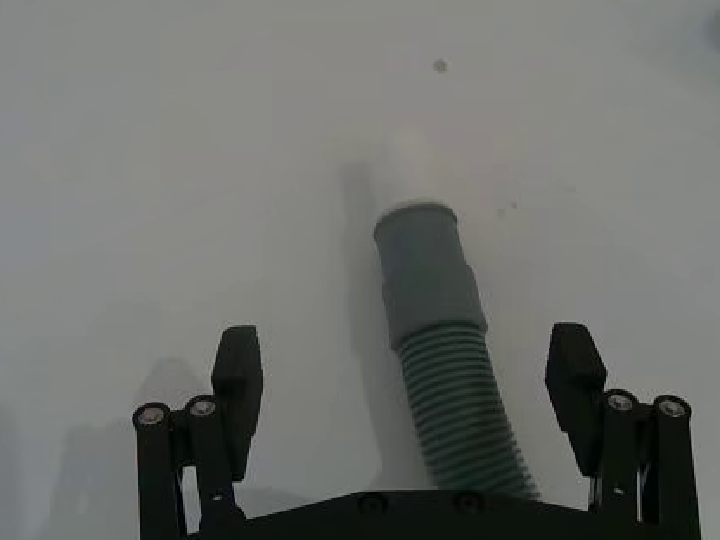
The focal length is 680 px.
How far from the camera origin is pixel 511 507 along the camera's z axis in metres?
0.11

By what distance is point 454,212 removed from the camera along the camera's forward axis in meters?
0.21

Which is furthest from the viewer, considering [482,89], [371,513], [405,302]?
[482,89]

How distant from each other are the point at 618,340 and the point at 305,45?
0.16 meters

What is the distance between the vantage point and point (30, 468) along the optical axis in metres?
0.20

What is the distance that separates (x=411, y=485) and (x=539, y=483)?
1.39 inches

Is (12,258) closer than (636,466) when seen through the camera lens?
No

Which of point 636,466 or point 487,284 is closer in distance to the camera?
point 636,466

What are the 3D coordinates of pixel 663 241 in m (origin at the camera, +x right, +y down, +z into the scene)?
(0.099, -0.009, 0.219)

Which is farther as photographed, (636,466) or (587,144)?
(587,144)

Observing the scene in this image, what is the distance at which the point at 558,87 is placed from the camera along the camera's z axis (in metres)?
0.25

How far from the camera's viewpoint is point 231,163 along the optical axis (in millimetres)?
244

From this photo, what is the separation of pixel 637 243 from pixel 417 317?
0.09 meters

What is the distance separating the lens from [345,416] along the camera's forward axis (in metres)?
0.20

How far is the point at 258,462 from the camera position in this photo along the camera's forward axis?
19.3 cm

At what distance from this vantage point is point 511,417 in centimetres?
19.6

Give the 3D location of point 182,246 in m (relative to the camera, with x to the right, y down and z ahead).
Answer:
(-0.059, -0.008, 0.229)

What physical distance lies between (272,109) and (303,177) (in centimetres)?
3.4

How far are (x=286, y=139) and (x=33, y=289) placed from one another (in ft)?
0.33

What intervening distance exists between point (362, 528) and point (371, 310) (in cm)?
11.4

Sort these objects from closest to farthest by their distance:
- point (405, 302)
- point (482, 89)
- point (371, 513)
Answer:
point (371, 513) → point (405, 302) → point (482, 89)

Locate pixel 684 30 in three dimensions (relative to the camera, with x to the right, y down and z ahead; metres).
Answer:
(0.128, -0.094, 0.262)

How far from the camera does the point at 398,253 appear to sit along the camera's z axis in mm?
196
